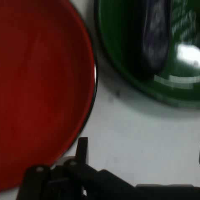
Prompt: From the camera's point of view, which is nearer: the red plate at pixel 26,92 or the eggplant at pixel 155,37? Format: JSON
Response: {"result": "eggplant"}

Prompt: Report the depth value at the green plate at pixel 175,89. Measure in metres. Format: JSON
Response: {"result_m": 0.293}

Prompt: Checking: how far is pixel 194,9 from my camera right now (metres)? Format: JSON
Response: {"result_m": 0.307}

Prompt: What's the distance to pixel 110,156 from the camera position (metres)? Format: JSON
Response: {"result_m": 0.293}

